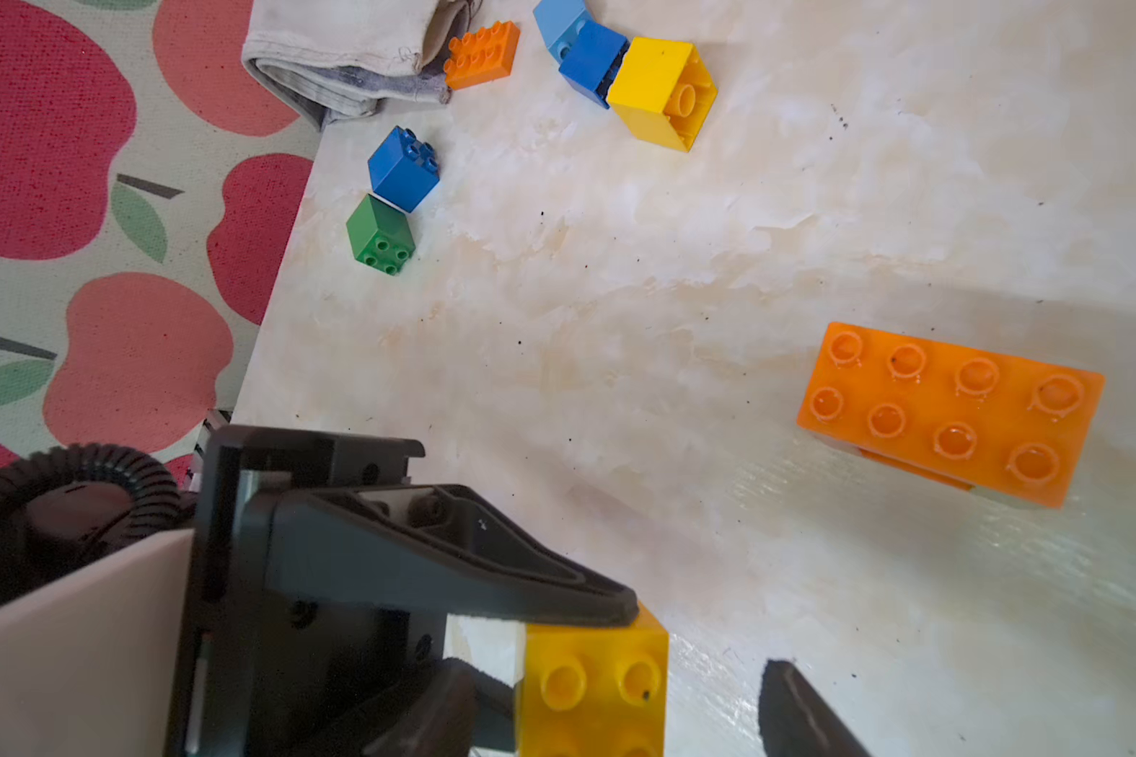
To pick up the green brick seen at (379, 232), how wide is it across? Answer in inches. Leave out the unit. 2.3
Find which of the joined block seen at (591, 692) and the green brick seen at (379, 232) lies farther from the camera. green brick
